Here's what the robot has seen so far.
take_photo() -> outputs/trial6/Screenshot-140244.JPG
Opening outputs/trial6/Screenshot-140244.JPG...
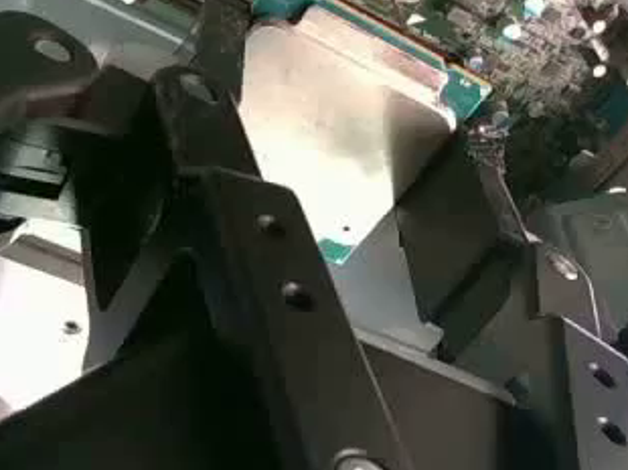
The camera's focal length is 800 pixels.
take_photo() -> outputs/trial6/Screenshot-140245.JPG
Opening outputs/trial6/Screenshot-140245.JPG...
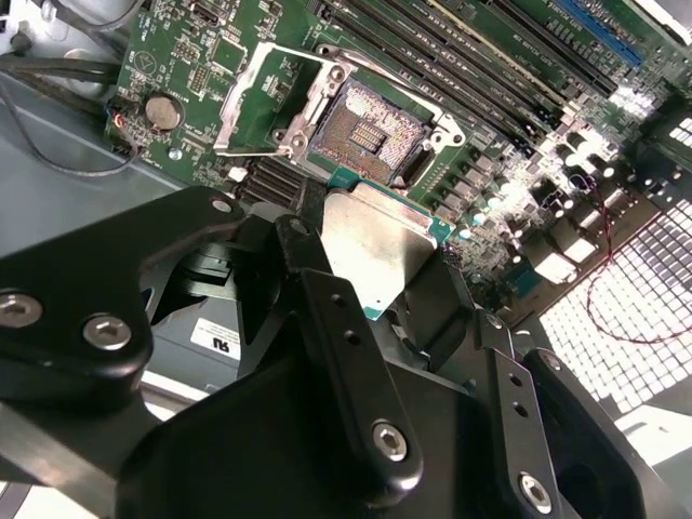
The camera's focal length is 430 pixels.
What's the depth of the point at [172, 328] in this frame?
20 cm
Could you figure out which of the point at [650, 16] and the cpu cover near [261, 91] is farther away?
the cpu cover near [261, 91]
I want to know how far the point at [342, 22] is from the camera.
22 cm
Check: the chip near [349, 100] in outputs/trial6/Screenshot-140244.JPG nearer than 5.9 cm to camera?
no
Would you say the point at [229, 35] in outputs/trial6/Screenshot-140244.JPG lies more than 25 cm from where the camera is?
no
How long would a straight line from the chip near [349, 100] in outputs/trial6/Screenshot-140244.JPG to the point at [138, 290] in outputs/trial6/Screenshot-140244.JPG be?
6 cm
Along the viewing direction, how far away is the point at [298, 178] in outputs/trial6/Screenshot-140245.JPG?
28 cm
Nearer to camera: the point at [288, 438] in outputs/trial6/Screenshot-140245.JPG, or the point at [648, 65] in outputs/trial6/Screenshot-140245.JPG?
the point at [288, 438] in outputs/trial6/Screenshot-140245.JPG
